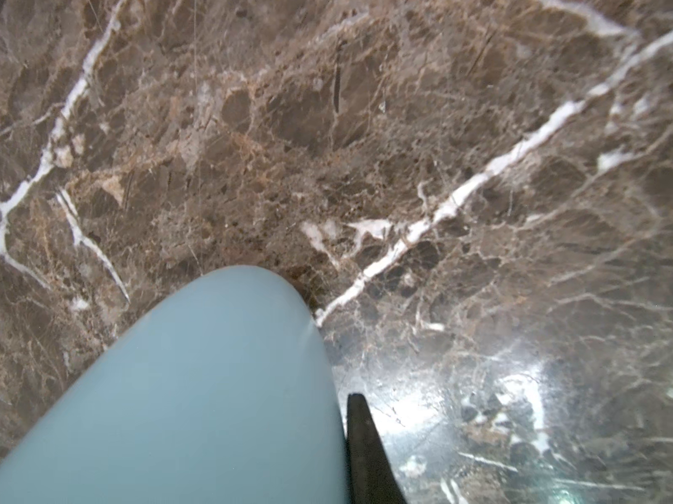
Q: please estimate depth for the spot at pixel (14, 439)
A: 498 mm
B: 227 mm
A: B
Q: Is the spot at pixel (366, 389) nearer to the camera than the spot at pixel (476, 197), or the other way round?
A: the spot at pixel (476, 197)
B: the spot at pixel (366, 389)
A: A
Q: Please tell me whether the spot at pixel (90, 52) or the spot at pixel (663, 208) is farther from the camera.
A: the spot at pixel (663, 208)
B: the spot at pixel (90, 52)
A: B
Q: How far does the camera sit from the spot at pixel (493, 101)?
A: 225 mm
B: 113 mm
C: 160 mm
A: B
